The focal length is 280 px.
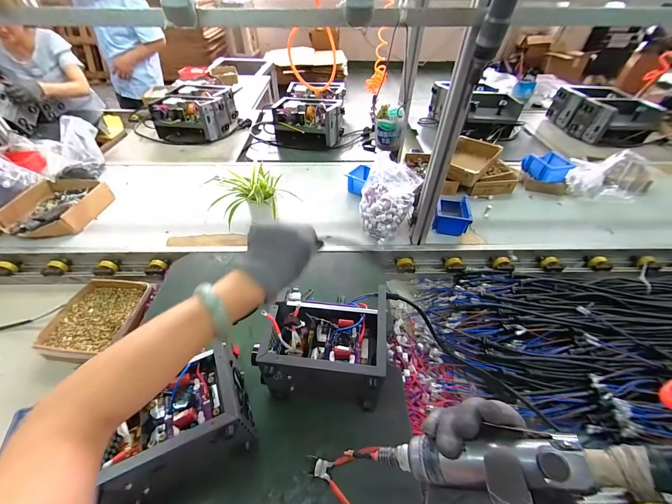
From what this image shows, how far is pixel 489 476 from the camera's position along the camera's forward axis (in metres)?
0.23

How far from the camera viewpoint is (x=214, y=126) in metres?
1.34

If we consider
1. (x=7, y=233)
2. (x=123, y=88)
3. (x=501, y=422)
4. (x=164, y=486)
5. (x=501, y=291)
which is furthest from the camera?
(x=123, y=88)

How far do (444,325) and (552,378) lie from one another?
253 millimetres

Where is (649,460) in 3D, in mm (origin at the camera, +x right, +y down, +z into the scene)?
(222, 147, 199)

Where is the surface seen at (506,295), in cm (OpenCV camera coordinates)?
(46.6, 11.9, 76.9)

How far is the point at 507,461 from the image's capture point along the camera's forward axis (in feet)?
0.73

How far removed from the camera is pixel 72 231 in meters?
0.89

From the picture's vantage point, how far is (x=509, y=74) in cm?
185.8

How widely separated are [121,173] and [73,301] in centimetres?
61.2

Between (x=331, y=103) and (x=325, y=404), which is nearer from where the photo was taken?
(x=325, y=404)

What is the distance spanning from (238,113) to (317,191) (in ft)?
2.92

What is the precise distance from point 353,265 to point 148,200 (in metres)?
0.79

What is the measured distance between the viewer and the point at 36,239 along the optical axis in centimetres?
86.1

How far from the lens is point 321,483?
0.46 meters

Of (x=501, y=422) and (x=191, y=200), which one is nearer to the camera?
(x=501, y=422)

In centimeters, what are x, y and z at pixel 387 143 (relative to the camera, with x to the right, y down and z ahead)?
(10.8, -22.6, 58.7)

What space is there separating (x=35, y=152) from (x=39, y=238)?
450mm

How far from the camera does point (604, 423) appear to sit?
56.7 centimetres

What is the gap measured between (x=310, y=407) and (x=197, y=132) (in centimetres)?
143.7

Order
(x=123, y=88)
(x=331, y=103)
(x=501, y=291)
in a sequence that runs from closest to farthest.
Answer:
(x=501, y=291), (x=331, y=103), (x=123, y=88)

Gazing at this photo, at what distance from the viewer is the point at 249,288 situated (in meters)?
0.34
